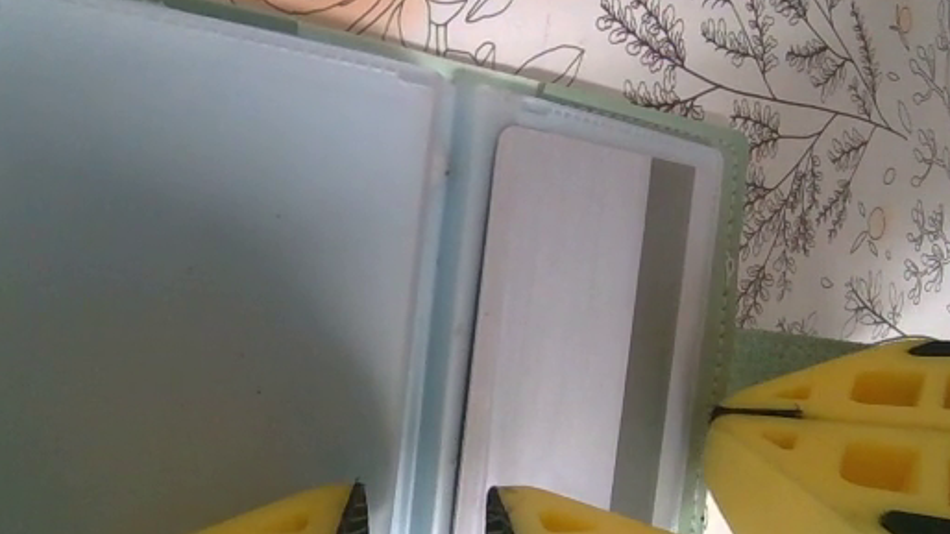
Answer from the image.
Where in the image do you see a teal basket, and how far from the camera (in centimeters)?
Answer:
Teal basket not visible
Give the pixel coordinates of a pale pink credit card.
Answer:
(557, 366)
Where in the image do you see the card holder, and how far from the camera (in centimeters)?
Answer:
(189, 329), 8.7 centimetres
